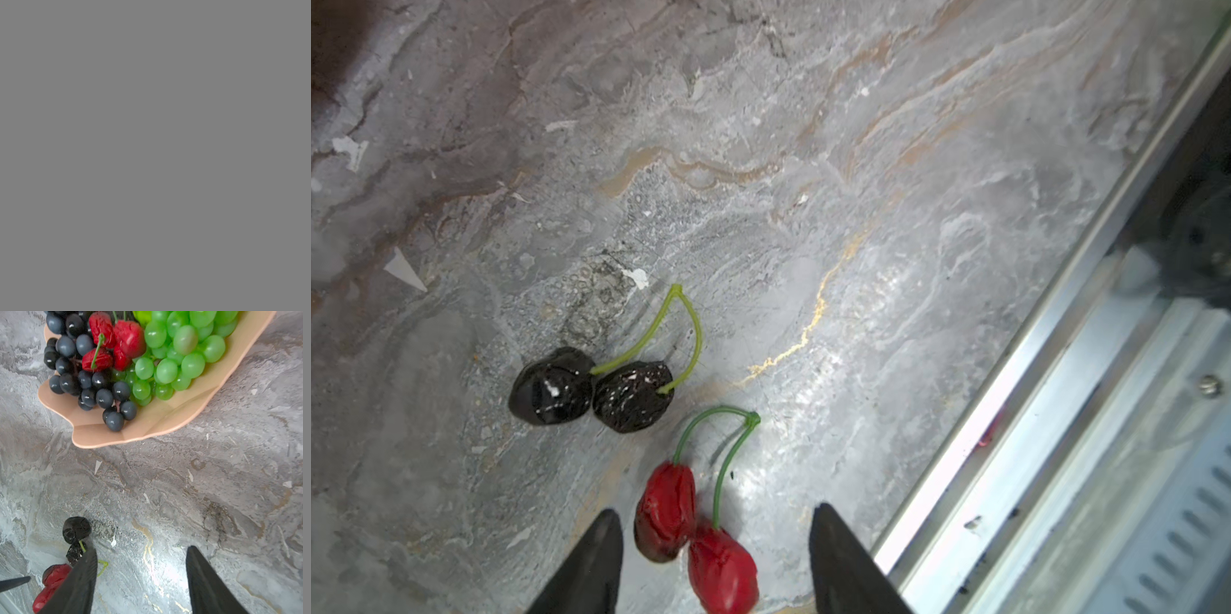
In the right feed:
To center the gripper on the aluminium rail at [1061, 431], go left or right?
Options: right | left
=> right
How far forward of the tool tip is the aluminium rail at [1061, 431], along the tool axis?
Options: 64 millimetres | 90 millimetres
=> 64 millimetres
